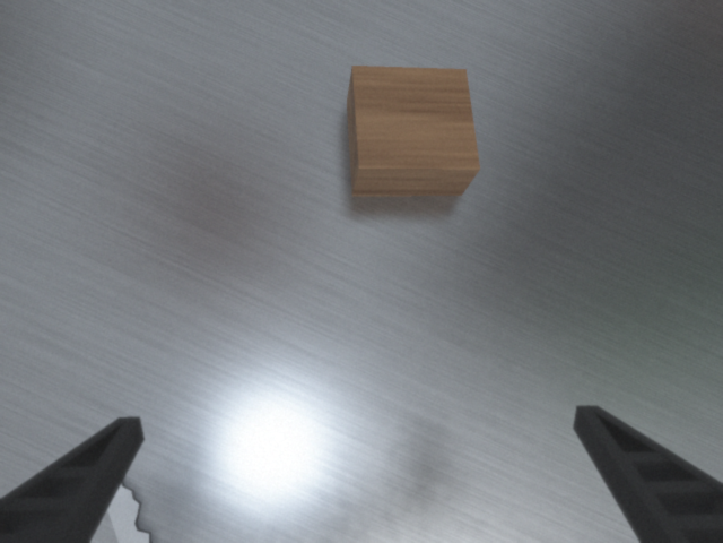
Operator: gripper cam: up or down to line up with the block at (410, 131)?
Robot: up
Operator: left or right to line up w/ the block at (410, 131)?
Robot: right
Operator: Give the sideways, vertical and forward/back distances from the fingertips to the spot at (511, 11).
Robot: right by 61 mm / up by 80 mm / forward by 143 mm
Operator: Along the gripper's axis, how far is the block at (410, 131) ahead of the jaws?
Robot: ~83 mm
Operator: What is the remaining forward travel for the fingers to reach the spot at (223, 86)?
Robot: ~108 mm
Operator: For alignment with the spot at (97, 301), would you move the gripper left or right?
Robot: left
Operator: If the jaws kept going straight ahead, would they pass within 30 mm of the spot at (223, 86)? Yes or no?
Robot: no
